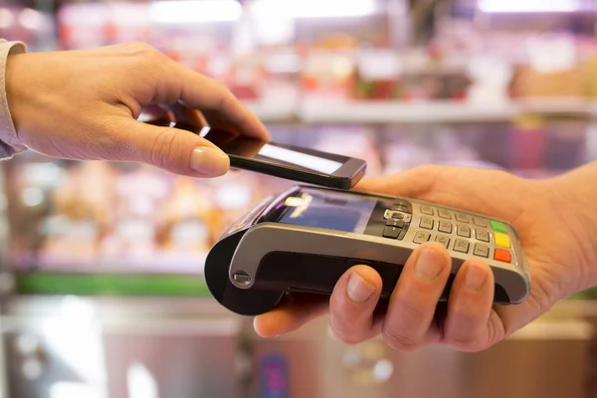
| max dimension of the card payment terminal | 16.8cm |
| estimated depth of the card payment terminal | 46.4cm |
